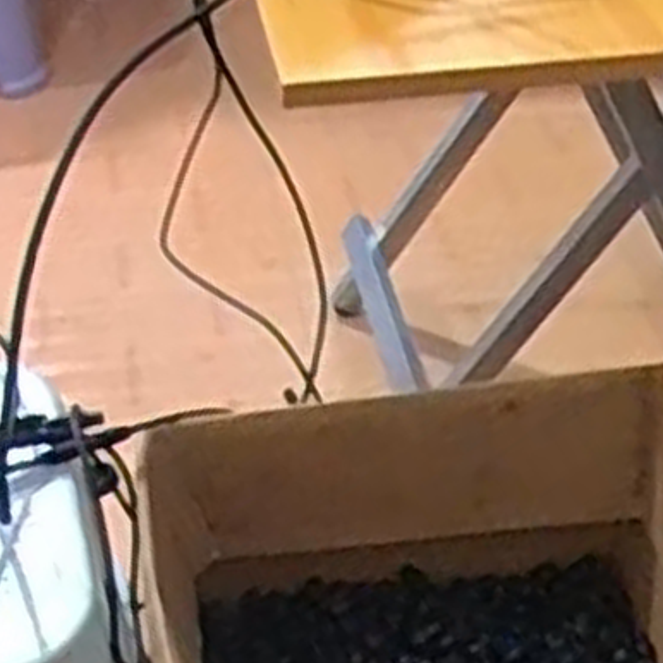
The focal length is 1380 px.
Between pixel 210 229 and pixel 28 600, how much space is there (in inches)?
36.95

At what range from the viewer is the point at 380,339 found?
4.212 ft

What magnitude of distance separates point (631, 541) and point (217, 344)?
470mm

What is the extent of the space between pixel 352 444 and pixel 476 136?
48.2 centimetres

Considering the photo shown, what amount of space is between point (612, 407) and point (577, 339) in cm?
39.6

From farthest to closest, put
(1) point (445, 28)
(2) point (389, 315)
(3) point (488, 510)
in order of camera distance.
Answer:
(2) point (389, 315) → (3) point (488, 510) → (1) point (445, 28)

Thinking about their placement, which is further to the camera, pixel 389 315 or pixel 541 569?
pixel 389 315

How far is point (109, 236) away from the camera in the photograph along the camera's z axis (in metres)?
1.436

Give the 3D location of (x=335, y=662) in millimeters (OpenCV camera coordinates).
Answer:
(3, 229, 948)

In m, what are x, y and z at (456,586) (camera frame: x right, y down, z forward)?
(0.093, 0.191, 1.030)

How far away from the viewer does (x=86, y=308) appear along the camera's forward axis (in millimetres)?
1388

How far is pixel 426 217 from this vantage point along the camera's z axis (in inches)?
53.16

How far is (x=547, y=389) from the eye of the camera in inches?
36.87

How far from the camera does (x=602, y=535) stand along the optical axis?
102.5 cm

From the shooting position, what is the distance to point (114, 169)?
1641 millimetres

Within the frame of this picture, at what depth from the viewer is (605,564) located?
1.046 m

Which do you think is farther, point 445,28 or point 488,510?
point 488,510

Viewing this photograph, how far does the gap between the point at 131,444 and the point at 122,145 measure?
0.855 metres

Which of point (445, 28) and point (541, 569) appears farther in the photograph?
point (541, 569)

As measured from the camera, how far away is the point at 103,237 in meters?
1.433

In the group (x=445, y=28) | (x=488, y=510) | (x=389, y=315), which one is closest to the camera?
(x=445, y=28)

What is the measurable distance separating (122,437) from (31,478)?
0.249ft

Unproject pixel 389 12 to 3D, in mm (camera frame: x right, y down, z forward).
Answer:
(34, -190, 828)
